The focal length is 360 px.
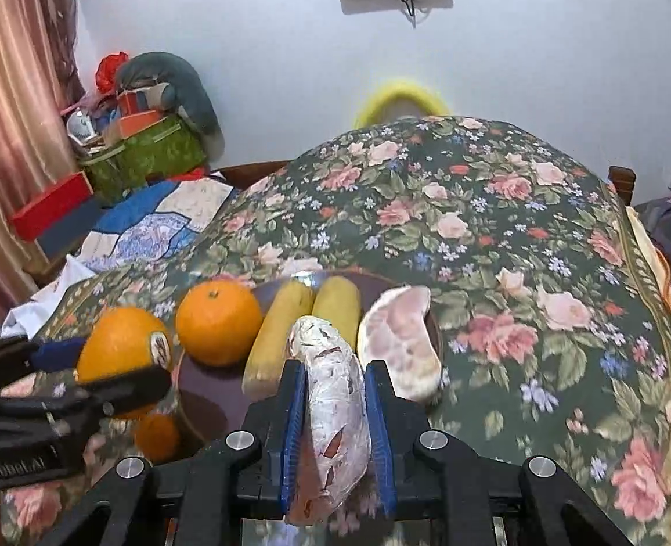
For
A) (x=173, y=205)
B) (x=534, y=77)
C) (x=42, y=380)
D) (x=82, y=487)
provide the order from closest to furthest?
(x=82, y=487)
(x=42, y=380)
(x=173, y=205)
(x=534, y=77)

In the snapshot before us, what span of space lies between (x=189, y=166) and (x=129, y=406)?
1.675 m

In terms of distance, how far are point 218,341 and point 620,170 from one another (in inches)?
34.28

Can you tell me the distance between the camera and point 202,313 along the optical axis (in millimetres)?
242

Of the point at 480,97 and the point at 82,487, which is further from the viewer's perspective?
the point at 480,97

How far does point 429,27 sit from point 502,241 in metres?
1.128

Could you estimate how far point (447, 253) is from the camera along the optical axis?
14.18 inches

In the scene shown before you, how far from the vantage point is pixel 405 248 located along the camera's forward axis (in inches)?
14.67

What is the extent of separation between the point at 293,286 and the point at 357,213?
0.178m

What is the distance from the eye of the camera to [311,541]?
0.497ft

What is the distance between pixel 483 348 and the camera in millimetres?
235

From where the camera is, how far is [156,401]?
144 millimetres

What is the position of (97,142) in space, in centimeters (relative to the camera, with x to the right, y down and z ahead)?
(-111.8, -62.8, 134.7)

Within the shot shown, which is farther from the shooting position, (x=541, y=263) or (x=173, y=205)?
(x=173, y=205)

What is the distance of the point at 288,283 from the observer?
0.948ft

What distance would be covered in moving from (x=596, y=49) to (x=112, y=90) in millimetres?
2165

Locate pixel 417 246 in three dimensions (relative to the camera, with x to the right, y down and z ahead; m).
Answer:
(0.087, -0.028, 0.373)

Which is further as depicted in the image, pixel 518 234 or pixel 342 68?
pixel 342 68

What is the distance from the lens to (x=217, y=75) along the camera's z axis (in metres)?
1.413

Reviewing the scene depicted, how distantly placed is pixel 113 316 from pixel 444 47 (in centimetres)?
135.8

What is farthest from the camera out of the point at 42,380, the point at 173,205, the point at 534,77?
the point at 534,77

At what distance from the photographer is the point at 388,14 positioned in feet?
3.499

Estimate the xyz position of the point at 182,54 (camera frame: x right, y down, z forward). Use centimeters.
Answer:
(-72.6, -105.3, 137.9)
